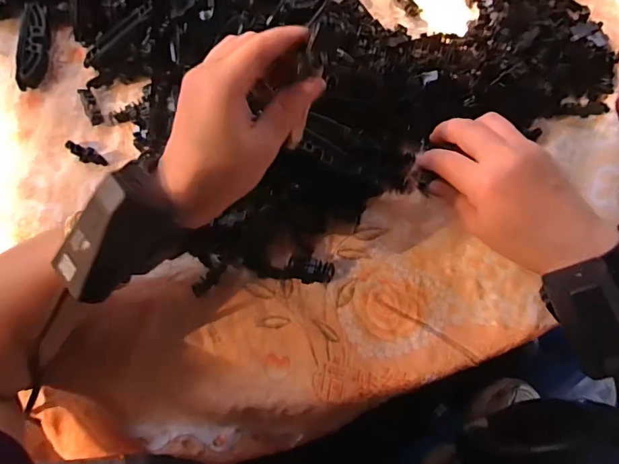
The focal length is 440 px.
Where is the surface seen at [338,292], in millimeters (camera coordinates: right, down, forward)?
(22, 46, 334)

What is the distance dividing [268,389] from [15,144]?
0.282 metres

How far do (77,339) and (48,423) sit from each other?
9.6 centimetres

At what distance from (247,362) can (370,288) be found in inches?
4.18

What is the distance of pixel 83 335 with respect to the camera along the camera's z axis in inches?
12.20

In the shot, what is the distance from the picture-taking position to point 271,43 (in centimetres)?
24.9

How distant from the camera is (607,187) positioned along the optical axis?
35.7cm

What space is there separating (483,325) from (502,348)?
21mm

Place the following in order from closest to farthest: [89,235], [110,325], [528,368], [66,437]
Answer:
1. [89,235]
2. [110,325]
3. [66,437]
4. [528,368]

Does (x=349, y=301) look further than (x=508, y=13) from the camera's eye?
No

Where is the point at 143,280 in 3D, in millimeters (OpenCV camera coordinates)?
(-124, 36, 328)

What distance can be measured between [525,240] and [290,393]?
19.3cm

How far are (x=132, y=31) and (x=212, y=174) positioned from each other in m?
0.194

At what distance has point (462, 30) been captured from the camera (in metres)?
0.386

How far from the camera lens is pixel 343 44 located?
36.5 centimetres

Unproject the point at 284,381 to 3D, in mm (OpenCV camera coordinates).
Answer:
(-18, 109, 319)

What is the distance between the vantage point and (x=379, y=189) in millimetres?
353

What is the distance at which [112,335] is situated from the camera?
315 mm

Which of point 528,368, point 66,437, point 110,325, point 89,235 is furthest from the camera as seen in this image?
point 528,368

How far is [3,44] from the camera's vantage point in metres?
0.383

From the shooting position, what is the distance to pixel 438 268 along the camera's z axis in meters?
0.343

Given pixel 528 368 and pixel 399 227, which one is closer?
pixel 399 227

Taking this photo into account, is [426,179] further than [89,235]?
Yes
